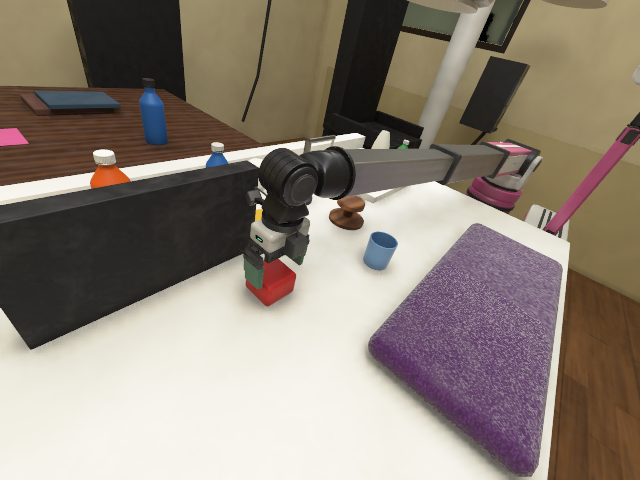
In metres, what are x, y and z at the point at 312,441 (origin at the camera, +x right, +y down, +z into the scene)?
(-0.010, 0.277, 0.389)

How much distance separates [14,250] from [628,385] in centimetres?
252.2

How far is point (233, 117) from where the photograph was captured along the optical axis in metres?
2.924

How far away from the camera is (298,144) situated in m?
1.170

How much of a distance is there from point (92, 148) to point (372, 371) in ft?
3.349

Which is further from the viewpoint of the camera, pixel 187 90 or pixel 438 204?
pixel 187 90

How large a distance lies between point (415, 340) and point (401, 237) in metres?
0.417

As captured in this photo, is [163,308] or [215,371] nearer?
[215,371]

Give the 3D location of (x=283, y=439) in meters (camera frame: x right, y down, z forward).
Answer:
(-0.050, 0.271, 0.384)

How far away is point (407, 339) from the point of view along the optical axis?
0.498 meters

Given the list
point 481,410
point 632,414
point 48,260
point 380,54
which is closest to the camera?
point 48,260

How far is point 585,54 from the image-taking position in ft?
6.539

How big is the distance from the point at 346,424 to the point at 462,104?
9.555ft

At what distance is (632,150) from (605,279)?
1.030m

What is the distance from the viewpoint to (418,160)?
0.611 metres

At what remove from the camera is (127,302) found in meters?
0.491

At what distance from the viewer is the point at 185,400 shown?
0.397m

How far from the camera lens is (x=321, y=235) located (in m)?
0.787

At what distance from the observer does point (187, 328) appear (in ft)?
1.589

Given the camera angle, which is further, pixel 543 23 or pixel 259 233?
pixel 543 23

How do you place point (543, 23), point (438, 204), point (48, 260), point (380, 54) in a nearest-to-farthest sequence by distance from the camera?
point (48, 260)
point (438, 204)
point (380, 54)
point (543, 23)

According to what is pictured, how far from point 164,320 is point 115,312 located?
0.267ft

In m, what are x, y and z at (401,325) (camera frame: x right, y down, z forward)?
(0.150, 0.157, 0.520)
